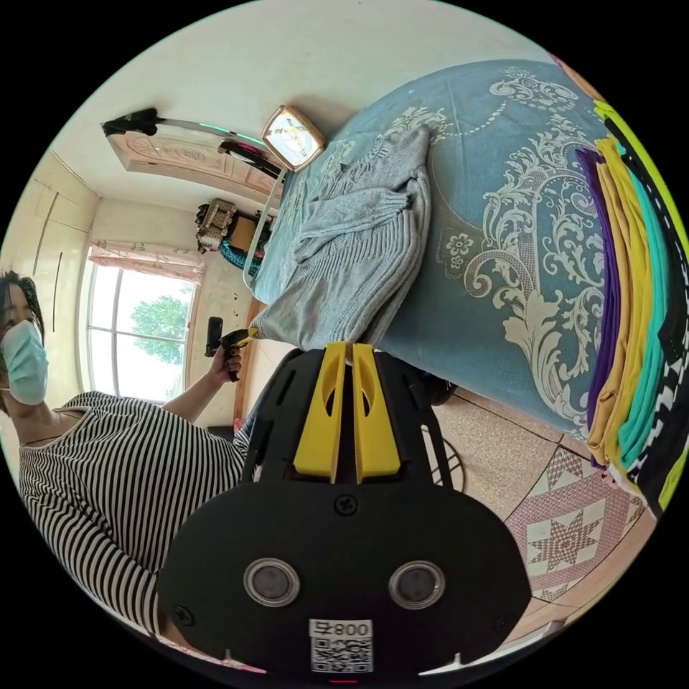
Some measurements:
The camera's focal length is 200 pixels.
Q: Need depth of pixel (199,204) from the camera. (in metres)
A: ~2.009 metres
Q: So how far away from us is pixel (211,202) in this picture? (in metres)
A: ~1.915 metres
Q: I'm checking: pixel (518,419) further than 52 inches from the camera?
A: nope
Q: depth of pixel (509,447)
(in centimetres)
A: ~59.8 centimetres
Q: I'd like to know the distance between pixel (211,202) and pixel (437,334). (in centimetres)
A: ~324.8 centimetres
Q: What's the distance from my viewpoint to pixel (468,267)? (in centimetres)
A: ~25.6 centimetres
